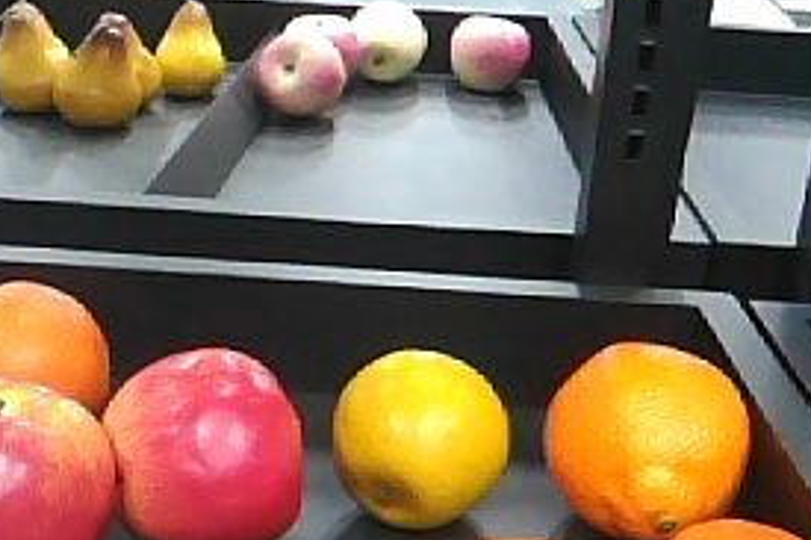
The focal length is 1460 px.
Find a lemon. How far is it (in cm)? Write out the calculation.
Pixel: (423, 432)
Endpoints: (421, 349), (421, 529)
Size in pixels = 529 − 349 = 180 px
Actual size ≈ 8.4 cm
Depth = focal length × actual size ÷ size in pixels = 1460 × 8.4 ÷ 180 = 68.1 cm
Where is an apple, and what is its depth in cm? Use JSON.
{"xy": [10, 506], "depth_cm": 56.2}
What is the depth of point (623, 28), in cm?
77.1
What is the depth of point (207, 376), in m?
0.626
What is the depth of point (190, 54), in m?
1.393
